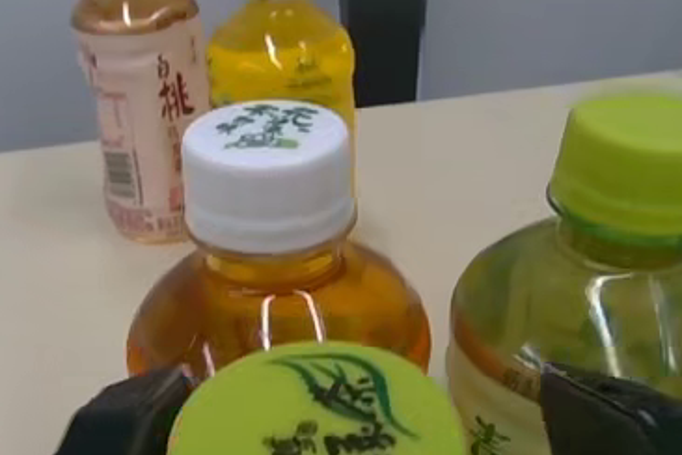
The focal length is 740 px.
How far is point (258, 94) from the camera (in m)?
0.285
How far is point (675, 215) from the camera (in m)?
0.118
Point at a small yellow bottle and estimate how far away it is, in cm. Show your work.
Location: (278, 51)
Edges: (215, 34), (347, 34)
Apparent size = 347 - 215 = 132 px
Actual size ≈ 5.3 cm
Distance = focal length · actual size / apparent size = 740 · 5.3 / 132 = 29.7 cm
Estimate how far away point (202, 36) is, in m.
0.352
